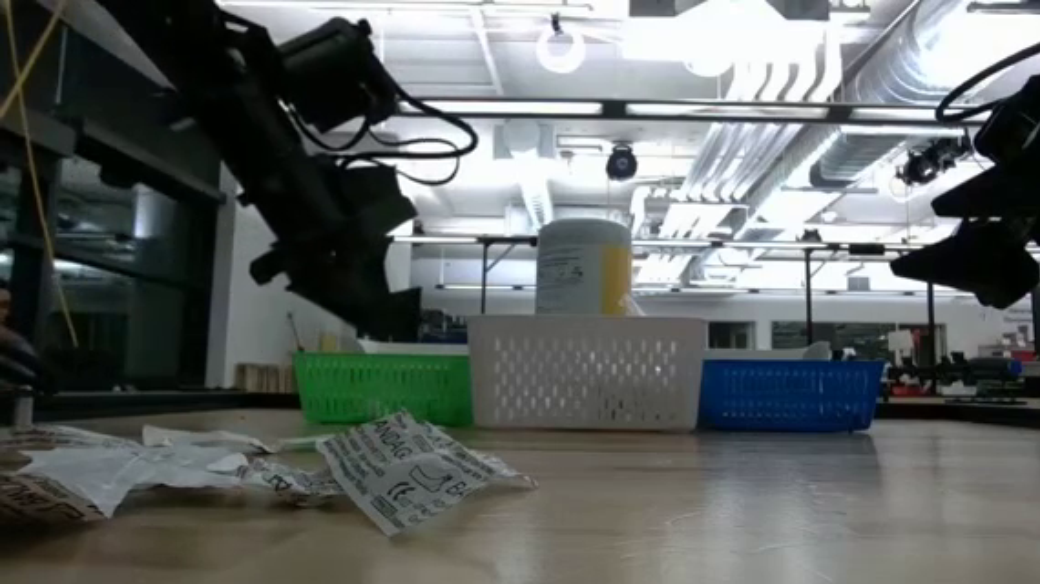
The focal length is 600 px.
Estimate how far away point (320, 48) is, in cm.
43.7
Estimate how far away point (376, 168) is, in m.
0.492
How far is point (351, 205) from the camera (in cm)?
46.6
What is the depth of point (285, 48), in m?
0.445
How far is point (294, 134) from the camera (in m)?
0.442
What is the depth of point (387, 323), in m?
0.492
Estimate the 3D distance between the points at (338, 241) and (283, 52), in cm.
16.0
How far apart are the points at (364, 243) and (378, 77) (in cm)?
14.0
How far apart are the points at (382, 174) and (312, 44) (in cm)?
10.4
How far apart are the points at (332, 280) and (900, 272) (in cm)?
41.3
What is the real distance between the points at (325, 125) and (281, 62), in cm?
4.9
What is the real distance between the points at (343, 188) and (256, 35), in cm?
11.5
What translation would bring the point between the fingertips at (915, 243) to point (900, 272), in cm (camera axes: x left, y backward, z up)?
-0.7, -3.0, -1.6
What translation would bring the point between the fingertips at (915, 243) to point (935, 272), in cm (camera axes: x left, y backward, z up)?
-2.9, -2.8, -1.6
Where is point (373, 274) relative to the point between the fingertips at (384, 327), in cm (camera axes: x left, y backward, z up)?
-0.2, 3.3, 4.2
